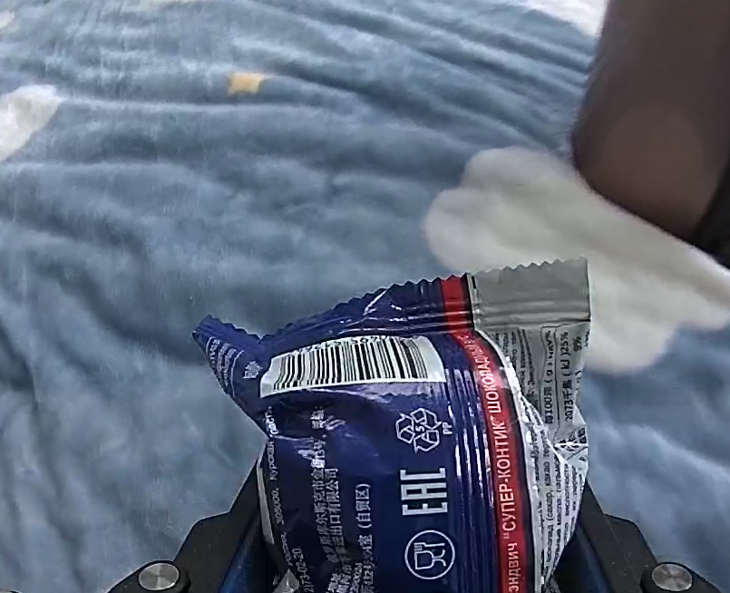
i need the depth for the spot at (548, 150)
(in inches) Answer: The estimated depth of the spot at (548, 150) from the camera is 12.5 inches.
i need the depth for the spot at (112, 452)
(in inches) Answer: The estimated depth of the spot at (112, 452) from the camera is 9.4 inches.
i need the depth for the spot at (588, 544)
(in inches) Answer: The estimated depth of the spot at (588, 544) from the camera is 3.2 inches.
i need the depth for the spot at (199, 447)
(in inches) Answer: The estimated depth of the spot at (199, 447) from the camera is 9.4 inches.
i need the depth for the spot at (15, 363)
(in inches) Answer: The estimated depth of the spot at (15, 363) from the camera is 10.5 inches.
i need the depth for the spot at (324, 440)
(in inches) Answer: The estimated depth of the spot at (324, 440) from the camera is 3.2 inches.
